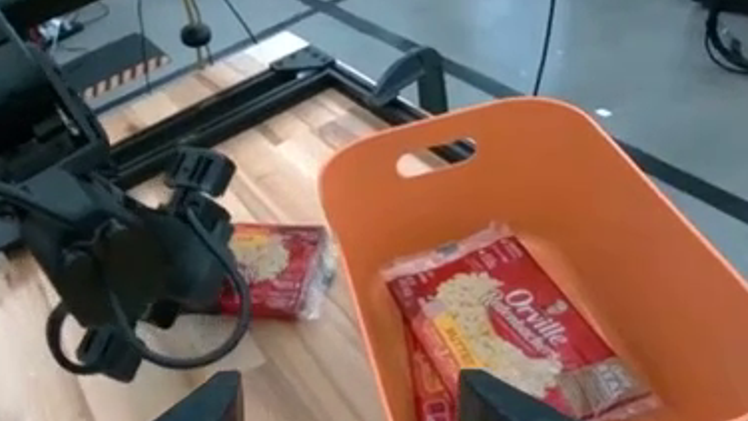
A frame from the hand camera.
**Question:** Can you see if the tub at (x=701, y=320) is left of the fingertips? (Y/N)
**Answer:** N

**Question:** What's the approach distance from the fingertips to the tub at (x=701, y=320)? Use a full sentence.
**Answer:** The axial distance from the jaws to the tub at (x=701, y=320) is 22.0 cm.

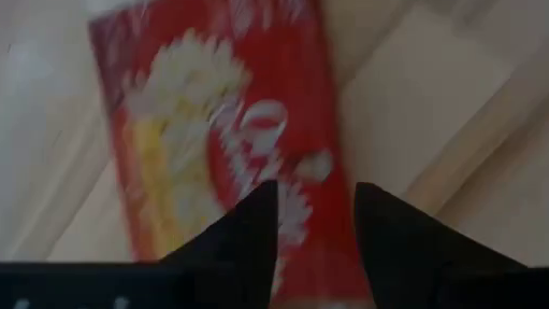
**Question:** Can you see if the single popcorn bag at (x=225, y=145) is left of the fingertips? (Y/N)
**Answer:** Y

**Question:** What's the approach distance from the fingertips to the single popcorn bag? Use a full sentence.
**Answer:** The axial distance from the jaws to the single popcorn bag is 2.5 cm.

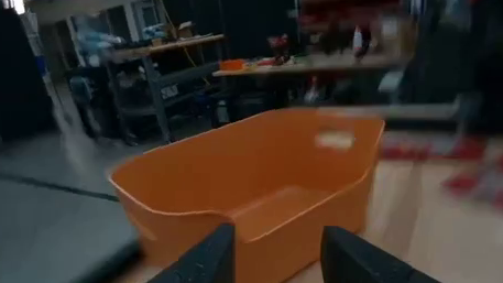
**Question:** What's the approach distance from the fingertips to the orange tub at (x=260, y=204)? Use a full sentence.
**Answer:** The axial distance from the jaws to the orange tub is 36.1 cm.

